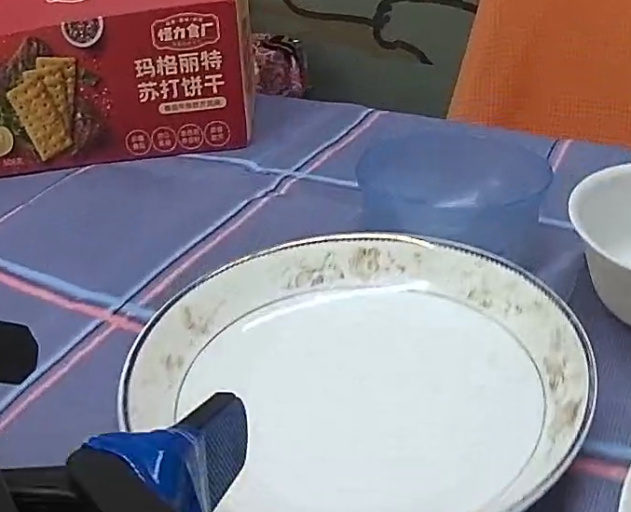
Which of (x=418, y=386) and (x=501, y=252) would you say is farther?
(x=501, y=252)

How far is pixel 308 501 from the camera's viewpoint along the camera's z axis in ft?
0.739

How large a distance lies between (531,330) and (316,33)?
146.5cm

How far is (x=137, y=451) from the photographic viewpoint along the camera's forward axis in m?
0.103

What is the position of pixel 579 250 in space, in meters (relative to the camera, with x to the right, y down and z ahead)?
(0.136, -0.002, 0.344)

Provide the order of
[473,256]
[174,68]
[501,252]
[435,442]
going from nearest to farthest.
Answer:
1. [435,442]
2. [473,256]
3. [501,252]
4. [174,68]

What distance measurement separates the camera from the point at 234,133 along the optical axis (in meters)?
0.483

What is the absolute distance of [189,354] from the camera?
0.279 meters

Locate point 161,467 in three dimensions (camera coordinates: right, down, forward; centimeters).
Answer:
(-2.4, 3.2, 10.1)

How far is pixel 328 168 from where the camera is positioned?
44.9cm

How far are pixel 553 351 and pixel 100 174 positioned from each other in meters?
0.342

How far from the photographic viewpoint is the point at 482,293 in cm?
28.9

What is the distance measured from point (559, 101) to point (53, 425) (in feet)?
2.450

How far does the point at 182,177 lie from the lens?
0.457 meters

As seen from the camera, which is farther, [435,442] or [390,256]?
[390,256]

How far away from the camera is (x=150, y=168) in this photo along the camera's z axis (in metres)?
0.476

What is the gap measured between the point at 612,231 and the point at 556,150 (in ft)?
0.475

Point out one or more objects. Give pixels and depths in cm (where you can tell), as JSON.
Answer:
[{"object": "blue plastic bowl", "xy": [450, 185]}, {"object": "large floral-rimmed white plate", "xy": [362, 390], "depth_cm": 27.0}, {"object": "red cracker box", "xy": [102, 64], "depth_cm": 45.1}]
